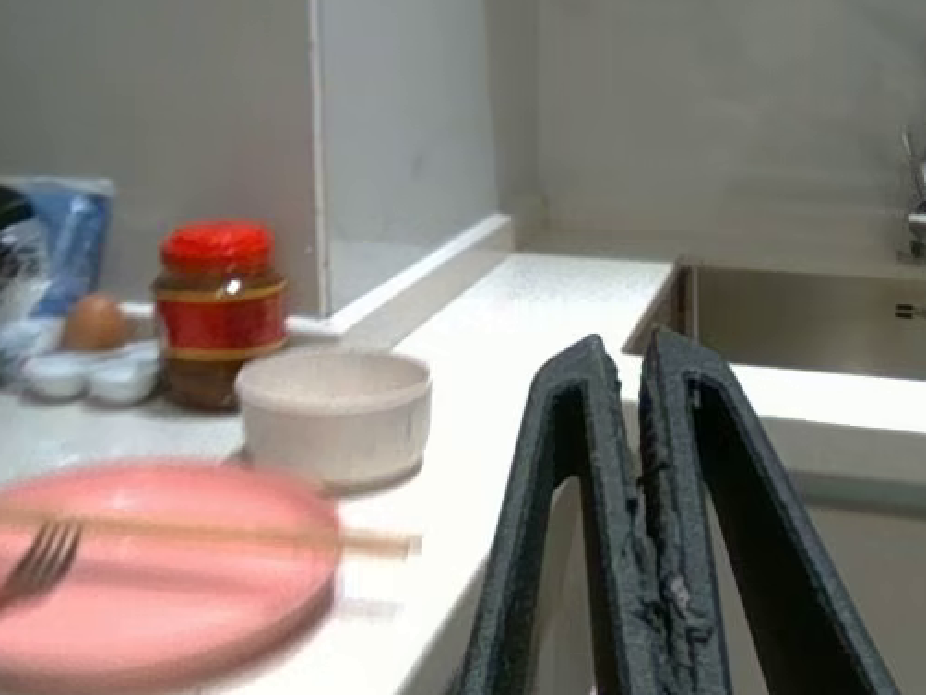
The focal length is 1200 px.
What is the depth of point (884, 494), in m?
0.836
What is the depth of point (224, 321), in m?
0.798
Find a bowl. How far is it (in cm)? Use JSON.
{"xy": [334, 417], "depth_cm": 67.1}
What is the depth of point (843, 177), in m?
1.364
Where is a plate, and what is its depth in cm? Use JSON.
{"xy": [113, 570], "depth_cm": 57.6}
